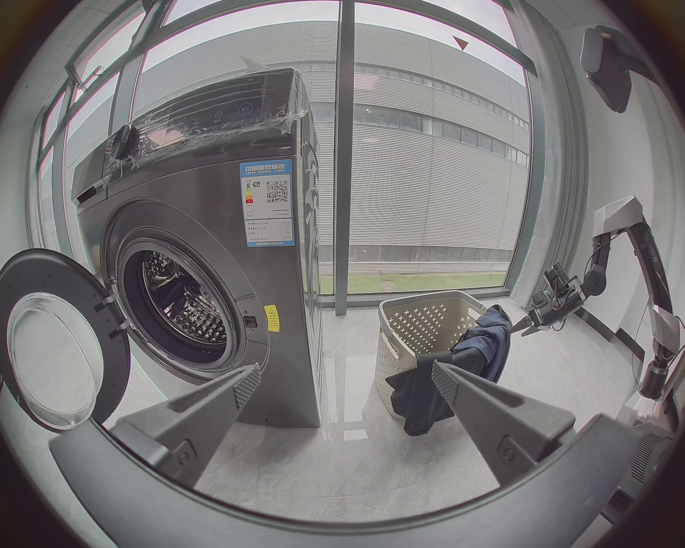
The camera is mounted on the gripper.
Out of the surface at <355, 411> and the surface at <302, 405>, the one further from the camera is the surface at <355, 411>.
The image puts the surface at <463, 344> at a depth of 0.451 m.
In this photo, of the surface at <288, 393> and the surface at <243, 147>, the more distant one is the surface at <288, 393>.
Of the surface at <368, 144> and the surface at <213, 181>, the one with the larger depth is the surface at <368, 144>.
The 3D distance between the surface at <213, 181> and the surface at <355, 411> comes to 0.731 m.
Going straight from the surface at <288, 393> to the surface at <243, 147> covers 0.479 m.
